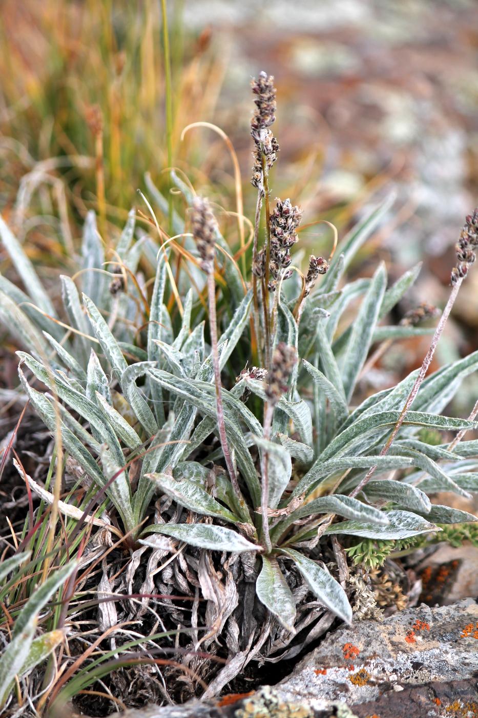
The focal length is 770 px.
> What's the end-to-end length of the seed head at (263, 125)? Answer in cm. Answer in a sentence.
The actual length of the seed head at (263, 125) is close to 3.0 cm.
> Along whichever side is longest, how long is the hairy flower stalk at (208, 255)? Answer in cm. Answer in a sentence.
The real-world length of the hairy flower stalk at (208, 255) comes to approximately 7.3 cm.
